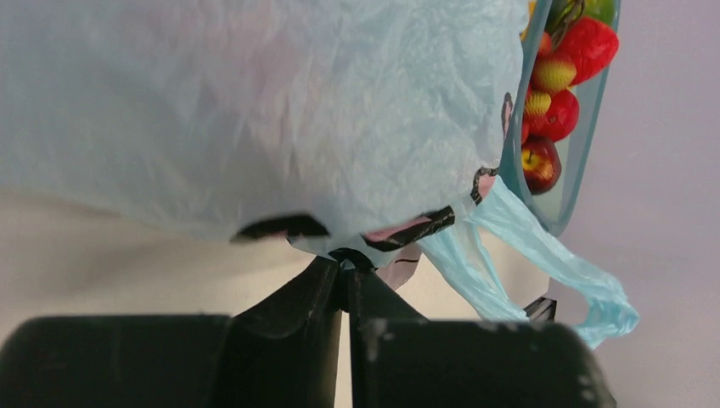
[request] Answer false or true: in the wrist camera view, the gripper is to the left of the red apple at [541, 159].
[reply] true
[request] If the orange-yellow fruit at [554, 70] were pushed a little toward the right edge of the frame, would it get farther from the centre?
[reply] yes
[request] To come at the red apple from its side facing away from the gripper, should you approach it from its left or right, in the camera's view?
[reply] right
